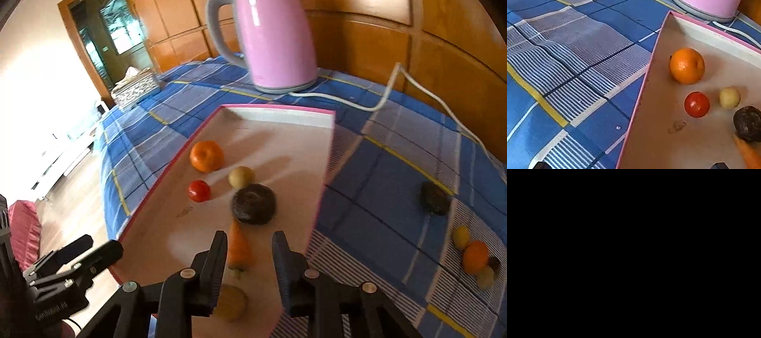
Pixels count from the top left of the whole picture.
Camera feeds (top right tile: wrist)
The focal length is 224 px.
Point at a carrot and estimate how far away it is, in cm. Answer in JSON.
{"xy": [753, 163], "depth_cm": 18.0}
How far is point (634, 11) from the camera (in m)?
0.35
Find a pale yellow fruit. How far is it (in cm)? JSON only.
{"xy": [729, 97], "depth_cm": 22.7}
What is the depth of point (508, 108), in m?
0.19
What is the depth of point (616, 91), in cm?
22.1
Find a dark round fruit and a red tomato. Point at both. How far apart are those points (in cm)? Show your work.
Dark round fruit: pixel (752, 124), depth ≈ 20.3 cm
Red tomato: pixel (697, 104), depth ≈ 20.7 cm
Offset in the image plane ≈ 6.4 cm
Depth offset = 20.7 − 20.3 = 0.4 cm
Total distance = √(offset in the image plane² + depth offset²) = √(6.4² + 0.4²) = 6.4 cm
